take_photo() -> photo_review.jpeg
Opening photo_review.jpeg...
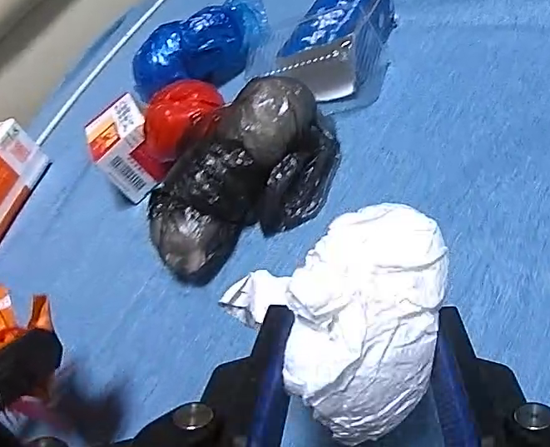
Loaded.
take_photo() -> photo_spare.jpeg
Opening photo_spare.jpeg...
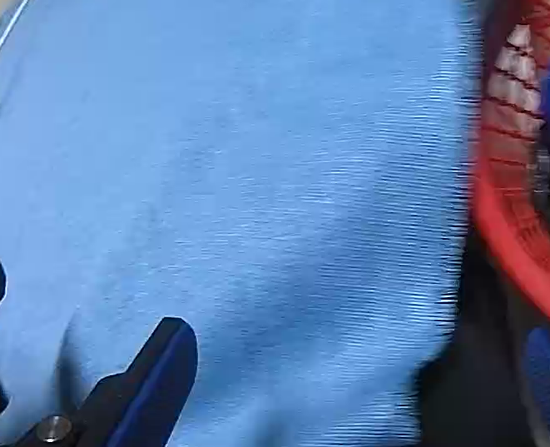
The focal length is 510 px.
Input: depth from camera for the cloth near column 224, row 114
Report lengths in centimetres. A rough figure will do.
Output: 24
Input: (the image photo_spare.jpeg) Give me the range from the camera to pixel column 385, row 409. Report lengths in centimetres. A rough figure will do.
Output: 15
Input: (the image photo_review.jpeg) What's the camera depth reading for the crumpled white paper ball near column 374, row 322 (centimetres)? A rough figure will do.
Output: 10
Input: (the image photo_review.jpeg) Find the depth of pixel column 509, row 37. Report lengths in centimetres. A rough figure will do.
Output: 27
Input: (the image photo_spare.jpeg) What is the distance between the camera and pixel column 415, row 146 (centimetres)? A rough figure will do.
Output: 17
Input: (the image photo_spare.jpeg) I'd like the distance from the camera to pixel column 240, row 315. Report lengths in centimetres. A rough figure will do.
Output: 18
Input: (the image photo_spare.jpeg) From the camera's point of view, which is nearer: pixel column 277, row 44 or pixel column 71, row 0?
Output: pixel column 277, row 44
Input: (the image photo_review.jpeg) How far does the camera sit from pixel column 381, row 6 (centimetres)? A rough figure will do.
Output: 31
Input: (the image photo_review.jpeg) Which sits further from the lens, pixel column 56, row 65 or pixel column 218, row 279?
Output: pixel column 56, row 65
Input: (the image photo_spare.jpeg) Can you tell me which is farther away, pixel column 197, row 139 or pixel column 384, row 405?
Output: pixel column 197, row 139
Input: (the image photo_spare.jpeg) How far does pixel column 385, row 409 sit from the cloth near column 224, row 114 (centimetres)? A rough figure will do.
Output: 15
